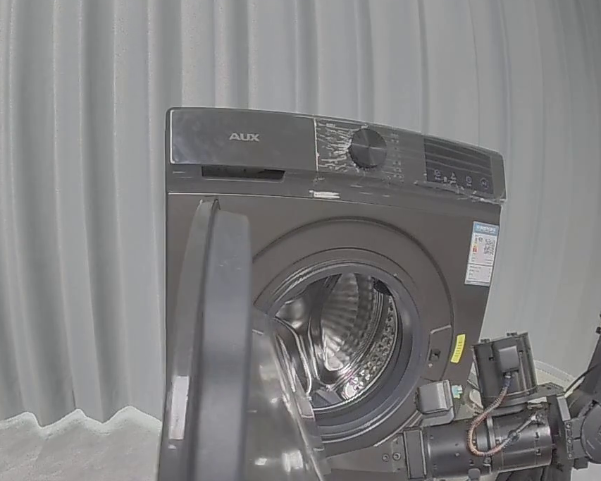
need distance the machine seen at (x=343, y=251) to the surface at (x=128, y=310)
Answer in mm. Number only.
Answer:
711
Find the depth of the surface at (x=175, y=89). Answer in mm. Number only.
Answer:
1006
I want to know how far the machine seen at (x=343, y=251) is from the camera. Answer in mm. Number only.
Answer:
606
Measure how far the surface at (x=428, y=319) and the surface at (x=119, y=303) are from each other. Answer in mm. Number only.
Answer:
829
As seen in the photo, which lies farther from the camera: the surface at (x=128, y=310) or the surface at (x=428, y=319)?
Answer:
surface at (x=128, y=310)
